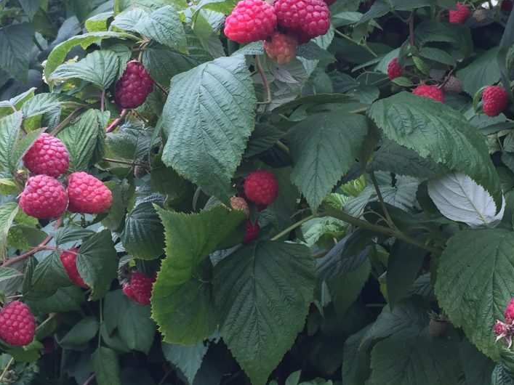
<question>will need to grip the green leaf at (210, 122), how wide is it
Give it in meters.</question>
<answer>0.036 m</answer>
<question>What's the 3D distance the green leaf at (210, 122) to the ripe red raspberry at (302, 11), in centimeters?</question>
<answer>6.2 cm</answer>
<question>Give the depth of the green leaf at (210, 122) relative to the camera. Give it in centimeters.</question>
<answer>43.4 cm</answer>
